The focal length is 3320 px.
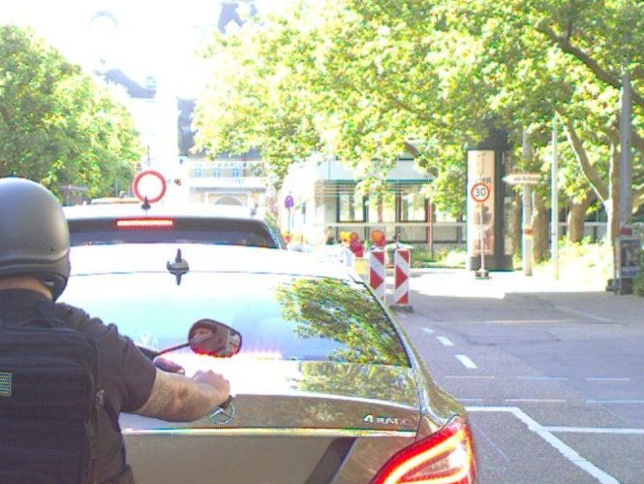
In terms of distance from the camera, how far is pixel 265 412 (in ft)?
31.8

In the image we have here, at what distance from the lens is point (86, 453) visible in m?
7.10

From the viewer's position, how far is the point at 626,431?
24797mm

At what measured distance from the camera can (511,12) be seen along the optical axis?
72.9 meters

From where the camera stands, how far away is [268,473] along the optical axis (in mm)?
9697

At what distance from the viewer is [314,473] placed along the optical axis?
970cm
